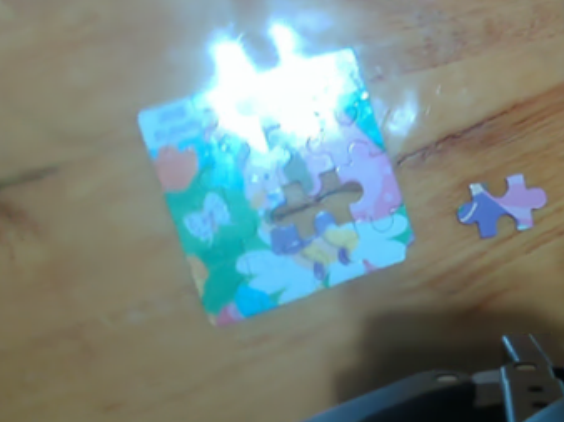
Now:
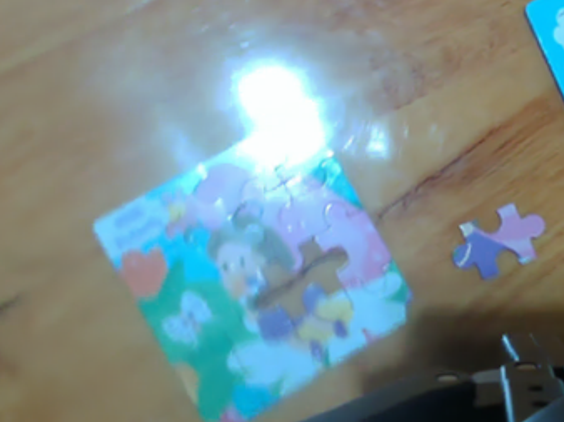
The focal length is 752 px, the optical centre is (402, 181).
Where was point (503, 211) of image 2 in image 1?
[511, 179]
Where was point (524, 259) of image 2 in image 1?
[522, 226]
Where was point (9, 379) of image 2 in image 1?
[34, 240]
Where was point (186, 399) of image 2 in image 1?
[192, 289]
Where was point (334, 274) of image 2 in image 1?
[347, 206]
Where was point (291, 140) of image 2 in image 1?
[332, 75]
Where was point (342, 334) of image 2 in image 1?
[345, 260]
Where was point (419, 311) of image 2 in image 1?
[418, 254]
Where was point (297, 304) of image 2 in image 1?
[309, 226]
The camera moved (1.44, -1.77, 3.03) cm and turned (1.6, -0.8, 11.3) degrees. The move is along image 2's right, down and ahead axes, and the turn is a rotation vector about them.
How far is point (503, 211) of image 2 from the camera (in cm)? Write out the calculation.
Same point in image 1: (511, 179)
Lens distortion: small
Corrected for the turn = (511, 179) rotated by (-1.6, 0.8, -11.3) degrees = (521, 177)
Parallax in y = 177 - 211 = -34 px
Pixels from centre = 177 - 181 = -4 px
Depth = (focal length * move down - pixels from centre * move ahead) / parallax = (752 * (-1.77) - (-4) * 3.03) / (-34) = (-1331.04 - (-12.12)) / (-34) = -1318.92 / (-34) = 38.8 cm
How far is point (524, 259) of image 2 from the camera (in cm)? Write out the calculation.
Same point in image 1: (522, 226)
Lens distortion: small
Corrected for the turn = (522, 226) rotated by (-1.6, 0.8, -11.3) degrees = (542, 222)
Parallax in y = 222 - 259 = -37 px
Pixels from centre = 222 - 181 = 41 px
Depth = (focal length * move down - pixels from centre * move ahead) / parallax = (752 * (-1.77) - 41 * 3.03) / (-37) = (-1331.04 - 124.23) / (-37) = -1455.27 / (-37) = 39.3 cm
